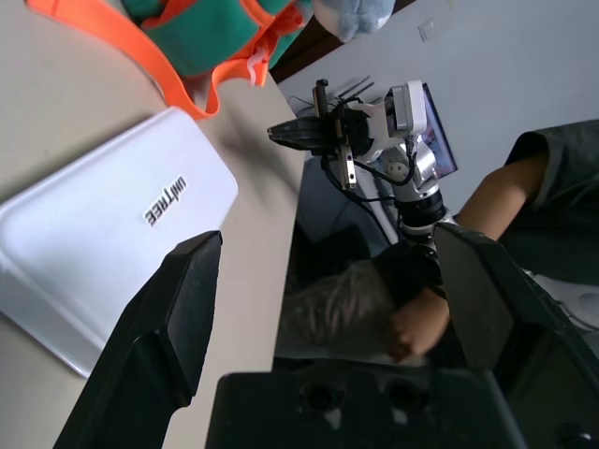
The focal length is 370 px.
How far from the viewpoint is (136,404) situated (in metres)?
0.07

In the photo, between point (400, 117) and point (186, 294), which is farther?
point (400, 117)

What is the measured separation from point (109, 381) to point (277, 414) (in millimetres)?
34

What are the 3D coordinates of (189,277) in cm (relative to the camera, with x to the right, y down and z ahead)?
(-2.9, 1.3, 9.6)

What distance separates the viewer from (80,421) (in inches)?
2.46

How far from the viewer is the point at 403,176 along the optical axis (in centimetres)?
45.3

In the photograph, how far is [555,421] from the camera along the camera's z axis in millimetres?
69

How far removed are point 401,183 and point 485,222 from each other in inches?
5.95

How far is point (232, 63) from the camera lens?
369mm

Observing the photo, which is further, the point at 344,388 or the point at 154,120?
the point at 154,120

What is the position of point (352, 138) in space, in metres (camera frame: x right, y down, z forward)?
(0.055, -0.096, 0.399)

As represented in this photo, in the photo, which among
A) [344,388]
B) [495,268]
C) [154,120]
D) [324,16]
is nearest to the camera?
[344,388]

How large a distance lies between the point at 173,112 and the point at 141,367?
23.2 centimetres

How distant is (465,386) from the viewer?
0.193 ft

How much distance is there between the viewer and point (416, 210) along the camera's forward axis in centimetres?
48.4

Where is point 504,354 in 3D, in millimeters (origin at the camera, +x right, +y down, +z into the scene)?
(44, 27, 80)

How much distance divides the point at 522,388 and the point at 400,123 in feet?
1.07

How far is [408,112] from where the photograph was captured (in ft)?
1.19

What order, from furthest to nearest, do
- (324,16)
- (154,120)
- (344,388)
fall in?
(324,16) > (154,120) > (344,388)

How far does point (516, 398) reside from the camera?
0.08 metres

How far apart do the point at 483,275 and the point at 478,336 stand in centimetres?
1.5

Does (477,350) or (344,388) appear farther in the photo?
(477,350)

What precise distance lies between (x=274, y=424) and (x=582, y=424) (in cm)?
5.4
